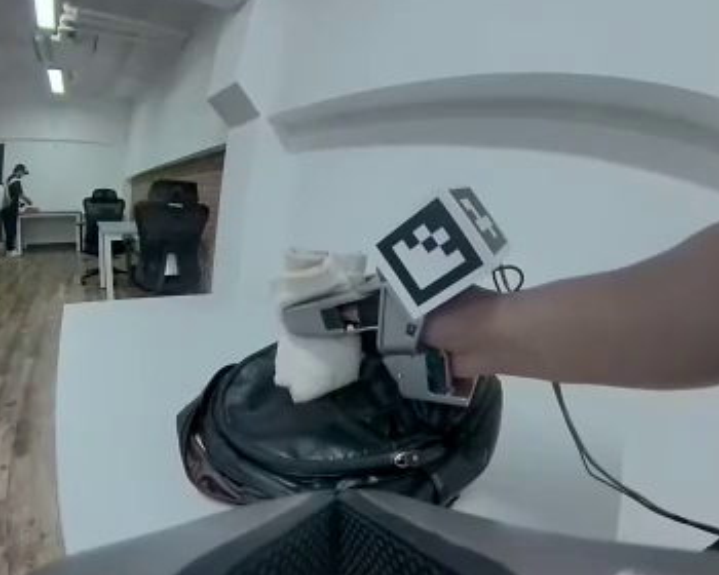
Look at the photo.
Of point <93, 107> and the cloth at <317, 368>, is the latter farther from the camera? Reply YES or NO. NO
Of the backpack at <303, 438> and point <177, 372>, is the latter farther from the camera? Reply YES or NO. YES
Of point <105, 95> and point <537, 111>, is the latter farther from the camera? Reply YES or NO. NO
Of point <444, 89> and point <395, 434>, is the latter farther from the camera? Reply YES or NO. NO
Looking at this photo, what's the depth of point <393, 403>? 0.318 meters
